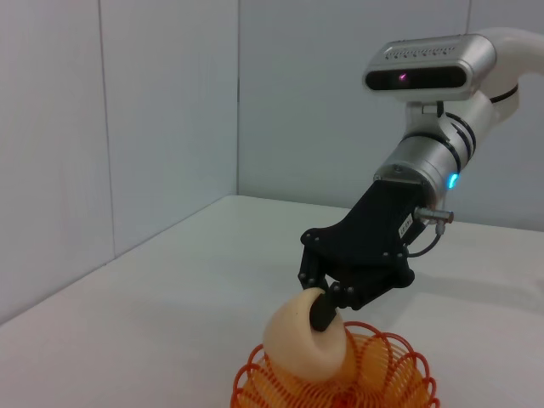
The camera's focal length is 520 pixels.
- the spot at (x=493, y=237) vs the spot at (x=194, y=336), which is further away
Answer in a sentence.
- Of the spot at (x=493, y=237) and the spot at (x=194, y=336), the camera is farther from the spot at (x=493, y=237).
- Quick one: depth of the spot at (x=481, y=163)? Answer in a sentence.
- In camera coordinates, the spot at (x=481, y=163) has a depth of 86 centimetres.
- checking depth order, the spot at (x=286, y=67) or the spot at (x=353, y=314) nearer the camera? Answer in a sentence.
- Looking at the spot at (x=286, y=67) and the spot at (x=353, y=314), the camera sits closer to the spot at (x=353, y=314).
